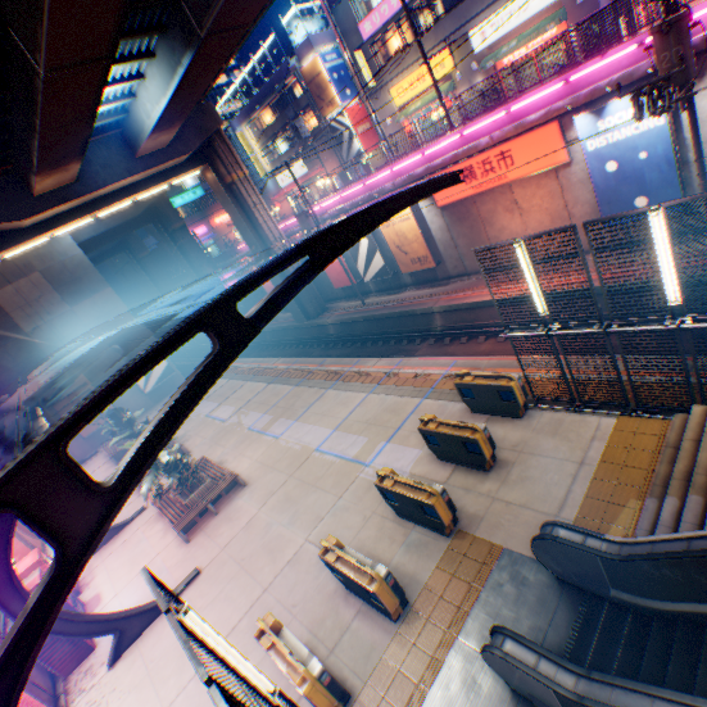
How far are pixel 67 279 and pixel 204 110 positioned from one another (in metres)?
15.3

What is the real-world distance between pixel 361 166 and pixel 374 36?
11100mm

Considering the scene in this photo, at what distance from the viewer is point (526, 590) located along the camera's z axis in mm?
7492

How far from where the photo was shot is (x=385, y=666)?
25.4 ft

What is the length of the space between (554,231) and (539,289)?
4.83ft

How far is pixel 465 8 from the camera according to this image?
24.1 metres

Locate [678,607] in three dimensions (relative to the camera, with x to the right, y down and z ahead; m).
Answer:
(4.59, 3.58, 5.60)

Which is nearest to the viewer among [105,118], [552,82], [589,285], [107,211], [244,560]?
[589,285]

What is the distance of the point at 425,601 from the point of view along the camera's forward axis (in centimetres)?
837

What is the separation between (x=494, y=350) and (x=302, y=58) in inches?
1362

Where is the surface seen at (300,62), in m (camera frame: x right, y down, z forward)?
(-4.66, -26.43, 37.22)

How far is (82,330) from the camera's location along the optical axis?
3065cm

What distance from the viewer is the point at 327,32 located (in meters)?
36.4

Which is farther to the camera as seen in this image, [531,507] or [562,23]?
[562,23]

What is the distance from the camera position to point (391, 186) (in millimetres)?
21799

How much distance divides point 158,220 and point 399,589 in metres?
39.4

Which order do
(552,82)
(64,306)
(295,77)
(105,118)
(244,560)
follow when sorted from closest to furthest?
(244,560)
(552,82)
(105,118)
(64,306)
(295,77)

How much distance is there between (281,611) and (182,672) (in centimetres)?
270

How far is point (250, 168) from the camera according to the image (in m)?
51.0

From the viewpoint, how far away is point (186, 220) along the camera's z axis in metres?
56.8

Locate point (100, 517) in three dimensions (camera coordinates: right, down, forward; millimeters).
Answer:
(-3065, 2000, 5210)

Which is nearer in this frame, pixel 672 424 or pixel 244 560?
pixel 672 424

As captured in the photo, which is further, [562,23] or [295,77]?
[295,77]
